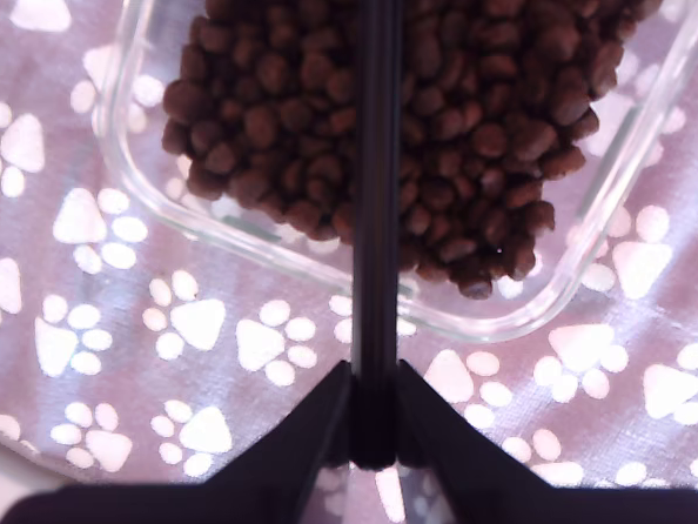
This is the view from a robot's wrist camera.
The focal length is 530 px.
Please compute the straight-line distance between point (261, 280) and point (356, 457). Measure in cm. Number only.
10.0

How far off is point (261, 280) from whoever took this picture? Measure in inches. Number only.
7.6

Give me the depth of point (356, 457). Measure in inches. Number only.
4.1

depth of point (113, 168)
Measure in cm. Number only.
19.0

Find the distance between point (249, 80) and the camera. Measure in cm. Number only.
13.0

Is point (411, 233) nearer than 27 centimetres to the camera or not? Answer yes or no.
Yes.

